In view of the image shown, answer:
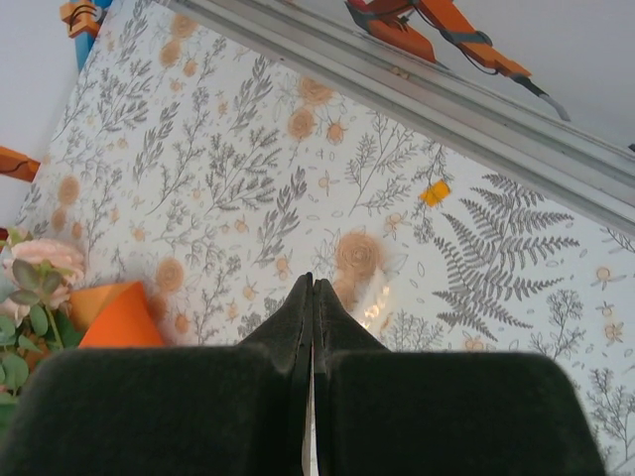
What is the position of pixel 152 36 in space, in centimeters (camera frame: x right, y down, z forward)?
(-20.1, -24.1, 46.5)

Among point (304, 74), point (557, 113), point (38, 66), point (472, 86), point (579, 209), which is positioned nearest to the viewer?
point (579, 209)

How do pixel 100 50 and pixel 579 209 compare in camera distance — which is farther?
pixel 100 50

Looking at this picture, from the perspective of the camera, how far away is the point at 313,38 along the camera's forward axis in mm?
400

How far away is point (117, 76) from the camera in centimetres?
48.3

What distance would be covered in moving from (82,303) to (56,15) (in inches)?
13.70

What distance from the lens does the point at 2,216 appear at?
1.768 ft

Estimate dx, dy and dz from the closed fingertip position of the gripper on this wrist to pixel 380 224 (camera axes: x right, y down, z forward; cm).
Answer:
(5.6, -3.0, 20.1)

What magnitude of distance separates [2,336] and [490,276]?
0.527 m

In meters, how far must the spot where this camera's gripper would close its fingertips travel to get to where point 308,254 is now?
0.226

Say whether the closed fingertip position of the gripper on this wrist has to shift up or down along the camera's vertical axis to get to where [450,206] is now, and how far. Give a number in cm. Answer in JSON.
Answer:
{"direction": "up", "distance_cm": 4.4}

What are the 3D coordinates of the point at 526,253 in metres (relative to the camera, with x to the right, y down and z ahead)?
(0.163, 0.013, 0.305)

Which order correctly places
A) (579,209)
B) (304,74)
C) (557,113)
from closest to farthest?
(579,209) → (557,113) → (304,74)

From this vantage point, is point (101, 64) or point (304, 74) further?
point (101, 64)

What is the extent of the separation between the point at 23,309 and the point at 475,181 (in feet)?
1.651

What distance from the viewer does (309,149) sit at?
14.97 inches

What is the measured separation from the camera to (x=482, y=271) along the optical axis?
31.6cm

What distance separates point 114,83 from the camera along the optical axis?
0.485m

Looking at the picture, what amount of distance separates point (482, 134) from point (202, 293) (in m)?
0.314

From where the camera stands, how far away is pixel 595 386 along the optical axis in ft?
0.930

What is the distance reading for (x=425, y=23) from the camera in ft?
1.036

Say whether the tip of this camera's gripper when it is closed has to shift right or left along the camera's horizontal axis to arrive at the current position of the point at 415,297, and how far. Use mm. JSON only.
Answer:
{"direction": "right", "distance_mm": 84}

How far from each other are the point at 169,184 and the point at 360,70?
0.244 metres

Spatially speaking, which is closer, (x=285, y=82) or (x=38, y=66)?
(x=285, y=82)

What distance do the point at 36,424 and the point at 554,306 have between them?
336 millimetres

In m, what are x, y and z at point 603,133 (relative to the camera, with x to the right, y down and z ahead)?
(0.226, -0.082, 0.308)

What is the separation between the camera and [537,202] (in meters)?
0.304
